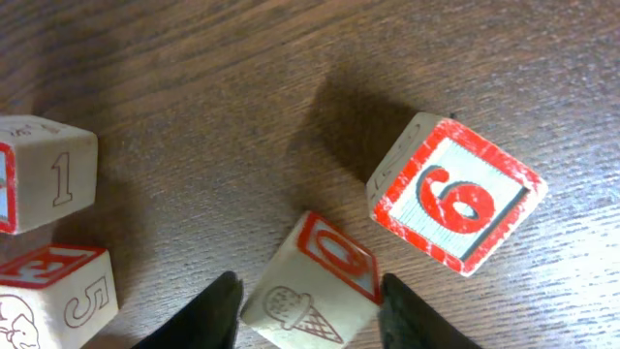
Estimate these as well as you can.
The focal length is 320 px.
Taken left-right from the claw, the pale block seen at (59, 305) is located 0.09 metres left.
Judging by eye, the pale block seen at (59, 305) is 0.11 metres from the camera.
